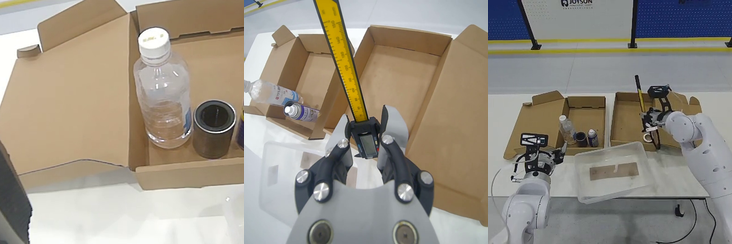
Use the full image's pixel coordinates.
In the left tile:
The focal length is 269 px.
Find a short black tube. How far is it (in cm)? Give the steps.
Location: (214, 128)
Edge pixels: (193, 128), (233, 130)
Span in pixels = √((233 − 193)² + (130 − 128)²) = 40 px
Real span ≈ 4.7 cm
Distance from the camera = focal length × real span / span in pixels = 269 × 4.7 / 40 = 31.6 cm
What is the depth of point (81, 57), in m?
0.478
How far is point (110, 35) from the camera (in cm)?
47.0
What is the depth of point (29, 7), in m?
2.290
